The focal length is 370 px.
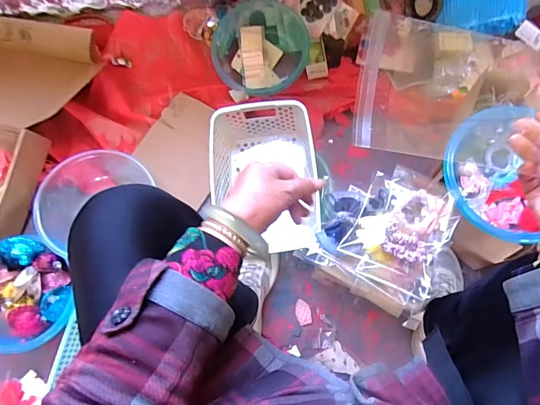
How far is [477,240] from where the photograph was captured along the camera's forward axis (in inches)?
26.00

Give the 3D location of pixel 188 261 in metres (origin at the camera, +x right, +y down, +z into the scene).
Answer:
(-0.069, 0.053, 0.331)

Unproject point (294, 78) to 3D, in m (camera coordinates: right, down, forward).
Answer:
(0.065, -0.294, 0.913)

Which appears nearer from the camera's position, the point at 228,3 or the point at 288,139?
the point at 288,139

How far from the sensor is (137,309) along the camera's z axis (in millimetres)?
312

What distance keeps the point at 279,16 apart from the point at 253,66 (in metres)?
0.147

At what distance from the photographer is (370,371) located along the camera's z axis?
1.074ft

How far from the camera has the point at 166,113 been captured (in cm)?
93.4

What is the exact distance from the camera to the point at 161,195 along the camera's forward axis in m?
0.429

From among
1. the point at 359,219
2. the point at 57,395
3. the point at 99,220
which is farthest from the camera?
the point at 359,219

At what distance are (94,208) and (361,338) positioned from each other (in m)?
0.567

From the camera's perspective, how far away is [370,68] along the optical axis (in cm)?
30.6

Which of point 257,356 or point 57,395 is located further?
point 257,356

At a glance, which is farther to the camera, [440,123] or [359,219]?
[440,123]

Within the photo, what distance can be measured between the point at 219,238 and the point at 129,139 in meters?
0.669

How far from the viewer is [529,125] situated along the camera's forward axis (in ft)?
1.039

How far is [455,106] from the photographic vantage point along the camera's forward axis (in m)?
0.864

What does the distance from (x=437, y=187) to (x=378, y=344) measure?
34.2 centimetres

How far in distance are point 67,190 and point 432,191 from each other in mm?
753

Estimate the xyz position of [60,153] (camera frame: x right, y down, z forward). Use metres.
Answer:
(-0.477, -0.108, 0.941)

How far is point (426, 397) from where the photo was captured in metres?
0.365

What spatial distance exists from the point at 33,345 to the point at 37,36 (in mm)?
744

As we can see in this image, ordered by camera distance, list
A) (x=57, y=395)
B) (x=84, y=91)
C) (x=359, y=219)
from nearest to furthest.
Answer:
(x=57, y=395), (x=359, y=219), (x=84, y=91)
